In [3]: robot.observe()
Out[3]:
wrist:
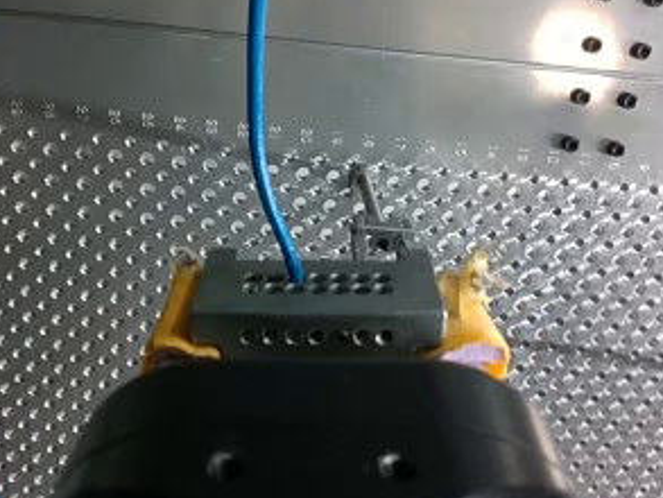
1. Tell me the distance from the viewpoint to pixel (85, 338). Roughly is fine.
Approx. 0.48 m.
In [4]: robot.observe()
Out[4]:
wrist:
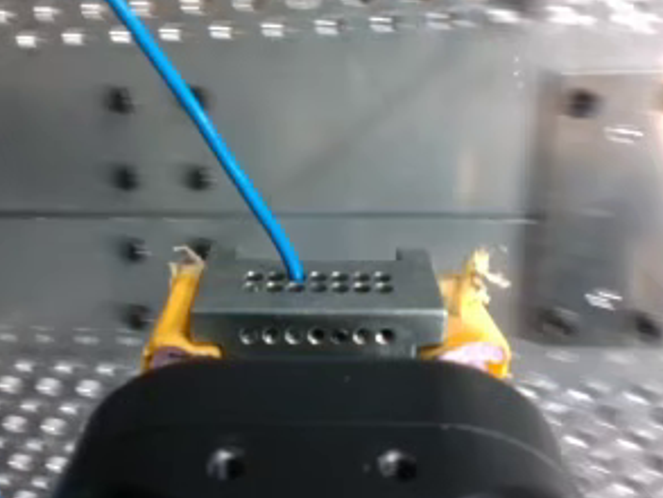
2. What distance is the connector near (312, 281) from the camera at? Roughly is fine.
Approx. 0.12 m.
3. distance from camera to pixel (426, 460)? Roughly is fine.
Approx. 0.07 m.
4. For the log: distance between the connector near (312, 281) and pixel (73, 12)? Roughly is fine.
Approx. 0.20 m.
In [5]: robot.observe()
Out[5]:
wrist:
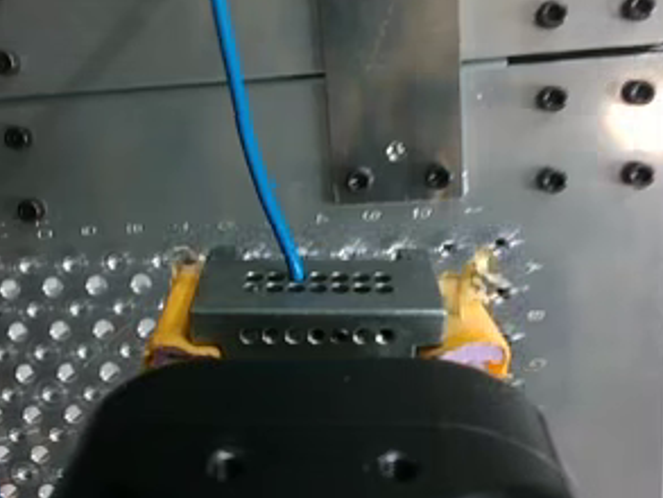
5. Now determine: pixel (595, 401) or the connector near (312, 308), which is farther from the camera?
Pixel (595, 401).
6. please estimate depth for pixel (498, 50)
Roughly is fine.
Approx. 0.26 m.
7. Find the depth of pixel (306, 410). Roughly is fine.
Approx. 0.08 m.
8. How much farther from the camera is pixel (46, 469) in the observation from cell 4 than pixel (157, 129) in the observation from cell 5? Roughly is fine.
0.04 m.
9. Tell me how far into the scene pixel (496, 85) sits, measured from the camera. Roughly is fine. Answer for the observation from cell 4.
Approx. 0.24 m.
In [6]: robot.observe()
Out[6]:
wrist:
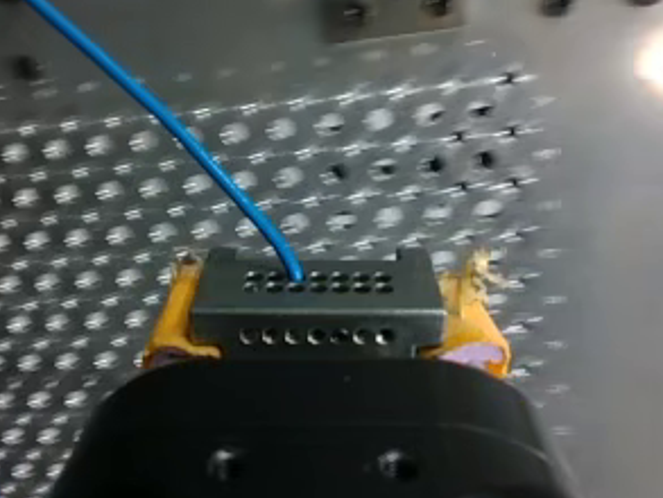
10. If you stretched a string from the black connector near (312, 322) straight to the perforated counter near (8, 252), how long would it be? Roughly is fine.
Approx. 0.25 m.
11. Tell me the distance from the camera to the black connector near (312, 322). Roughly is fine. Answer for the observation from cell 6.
Approx. 0.12 m.
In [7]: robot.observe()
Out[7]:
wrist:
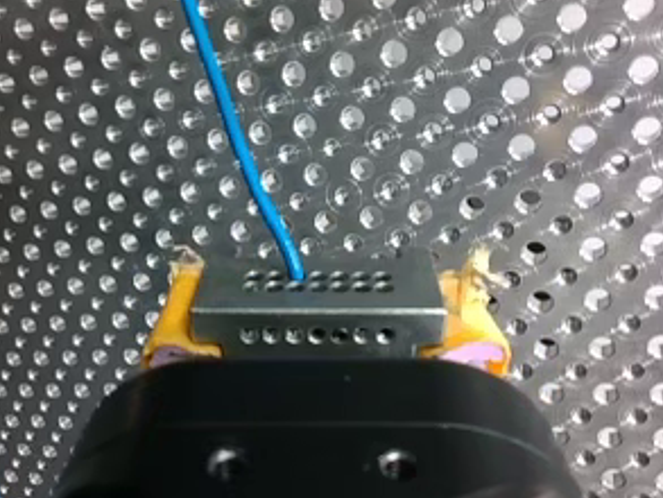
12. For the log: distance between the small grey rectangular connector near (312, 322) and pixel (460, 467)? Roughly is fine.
Approx. 0.05 m.
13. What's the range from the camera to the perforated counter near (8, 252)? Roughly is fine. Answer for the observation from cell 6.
Approx. 0.31 m.
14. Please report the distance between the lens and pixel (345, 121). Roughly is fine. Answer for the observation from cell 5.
Approx. 0.26 m.
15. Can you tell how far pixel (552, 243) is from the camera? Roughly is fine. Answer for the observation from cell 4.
Approx. 0.25 m.
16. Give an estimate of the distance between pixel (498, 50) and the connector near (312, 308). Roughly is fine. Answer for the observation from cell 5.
Approx. 0.18 m.
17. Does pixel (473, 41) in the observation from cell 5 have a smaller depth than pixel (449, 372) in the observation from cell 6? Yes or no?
No.
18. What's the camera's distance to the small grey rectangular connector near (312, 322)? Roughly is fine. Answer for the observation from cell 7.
Approx. 0.11 m.
